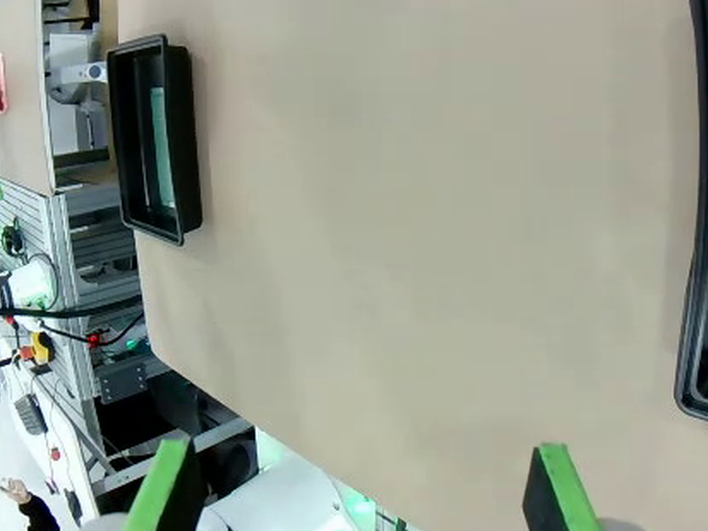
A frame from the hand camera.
Operator: How far apart are the spot at (132, 131) and the spot at (12, 326) in real space, point to point?
Options: 1693 mm | 806 mm | 384 mm | 3555 mm
Robot: 1693 mm
Operator: depth from camera for the spot at (194, 283)
Options: 597 mm | 1186 mm
Robot: 597 mm
Operator: How far away does the spot at (547, 175) sit from the point where this was shot?
Options: 165 mm | 50 mm | 91 mm | 299 mm
Robot: 299 mm
Operator: Can you tell how far the spot at (28, 98) is from the camera?
Options: 378 mm | 1411 mm | 731 mm | 196 mm
Robot: 1411 mm
Operator: When you look at this picture and think about how far things are from the camera, which would you say is nearer, the spot at (12, 326) or the spot at (132, 131)?
Options: the spot at (12, 326) | the spot at (132, 131)
Robot: the spot at (132, 131)
Operator: Could you check if the spot at (455, 33) is closer to the camera than 700 mm?
Options: No | Yes
Robot: Yes
Operator: what depth is the spot at (227, 173) at
Options: 260 mm | 508 mm | 133 mm | 995 mm
Robot: 508 mm
